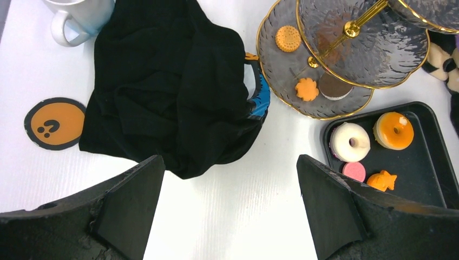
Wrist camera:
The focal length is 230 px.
Operator: Would a gripper entering from the left border of the photo reach the white donut sooner than one entering from the right border?
Robot: no
Operator: Does the right side of the frame lie nearer to the white donut than the left side does?
Robot: yes
